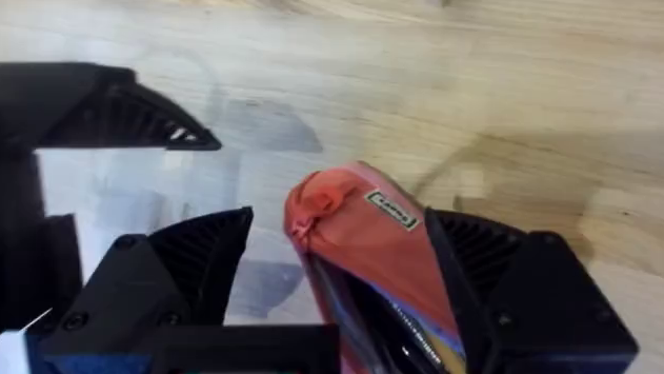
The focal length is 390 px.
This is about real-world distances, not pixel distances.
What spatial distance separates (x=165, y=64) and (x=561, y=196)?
1.185ft

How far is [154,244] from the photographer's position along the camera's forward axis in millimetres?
145

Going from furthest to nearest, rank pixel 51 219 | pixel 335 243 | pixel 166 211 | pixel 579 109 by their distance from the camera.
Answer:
pixel 166 211 > pixel 579 109 > pixel 51 219 > pixel 335 243

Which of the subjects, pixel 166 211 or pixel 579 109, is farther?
pixel 166 211

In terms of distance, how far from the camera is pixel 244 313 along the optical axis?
13.29 inches

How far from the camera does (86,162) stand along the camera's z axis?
0.41 metres

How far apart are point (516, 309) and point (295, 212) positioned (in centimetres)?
13.2

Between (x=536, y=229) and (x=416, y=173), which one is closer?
(x=536, y=229)

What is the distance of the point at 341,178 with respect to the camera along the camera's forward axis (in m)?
0.25

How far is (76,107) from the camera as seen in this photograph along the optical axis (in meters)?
0.18

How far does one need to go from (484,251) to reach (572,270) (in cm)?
2.9

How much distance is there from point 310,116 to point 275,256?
12.2cm

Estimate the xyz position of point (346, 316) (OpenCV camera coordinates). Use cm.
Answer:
(0.8, 7.1, 21.1)

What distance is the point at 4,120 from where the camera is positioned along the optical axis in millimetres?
177

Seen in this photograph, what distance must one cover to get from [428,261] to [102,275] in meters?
0.16

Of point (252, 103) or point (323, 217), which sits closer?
point (323, 217)

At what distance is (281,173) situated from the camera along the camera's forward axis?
327mm

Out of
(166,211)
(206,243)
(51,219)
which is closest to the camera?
(206,243)

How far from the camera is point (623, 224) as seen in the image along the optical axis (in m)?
0.24

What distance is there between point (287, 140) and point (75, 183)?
10.24 inches

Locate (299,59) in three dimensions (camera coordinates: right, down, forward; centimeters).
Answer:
(-2.8, -10.8, 32.4)

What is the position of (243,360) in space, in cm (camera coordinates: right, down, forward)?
(-2.2, 4.3, 9.5)

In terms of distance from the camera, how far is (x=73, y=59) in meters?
0.42
